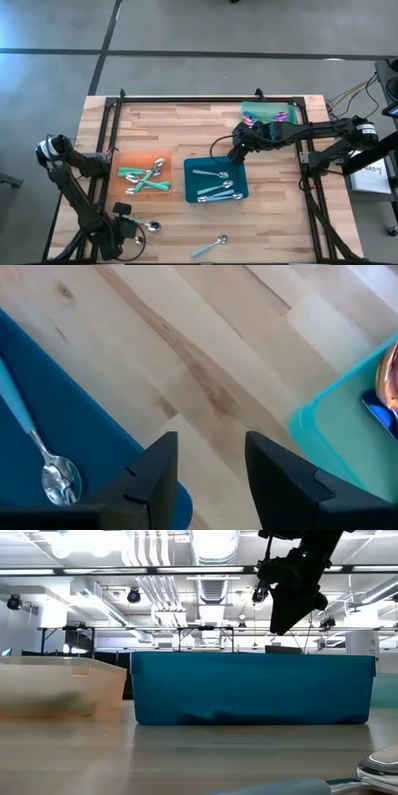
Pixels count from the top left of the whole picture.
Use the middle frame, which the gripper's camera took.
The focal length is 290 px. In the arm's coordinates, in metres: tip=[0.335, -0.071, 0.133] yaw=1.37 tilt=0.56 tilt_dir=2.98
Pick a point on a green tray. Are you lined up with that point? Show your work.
Green tray: at (325, 425)
Spot straight below the gripper: (209, 454)
Error right in the picture ≈ 0.103 m
Error up in the picture ≈ 0.025 m
Picture right, in the arm's axes = (cos(yaw), sin(yaw)) = (cos(1.37), sin(1.37)) = (0.199, 0.980)
Picture up, in the arm's axes = (-sin(yaw), cos(yaw)) = (-0.980, 0.199)
Move = error right · picture right + error up · picture up = 0.103 · (0.199, 0.980) + 0.025 · (-0.980, 0.199) = (-0.004, 0.106) m
Goal = tip + move = (0.335, -0.071) + (-0.004, 0.106) = (0.331, 0.035) m
Length of the move = √((-0.004)² + 0.106²) = 0.106 m
Lined up (within 0.02 m)? 0.106 ≥ 0.02, so no
